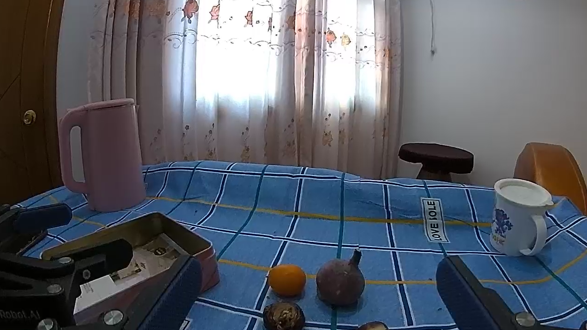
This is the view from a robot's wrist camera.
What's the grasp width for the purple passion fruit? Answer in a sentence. The real-world width of the purple passion fruit is close to 49 millimeters.
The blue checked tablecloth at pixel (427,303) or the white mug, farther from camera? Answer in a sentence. Of the blue checked tablecloth and the white mug, the more distant from the viewpoint is the white mug.
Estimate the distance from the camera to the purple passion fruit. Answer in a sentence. The distance from the camera to the purple passion fruit comes out to 261 millimeters.
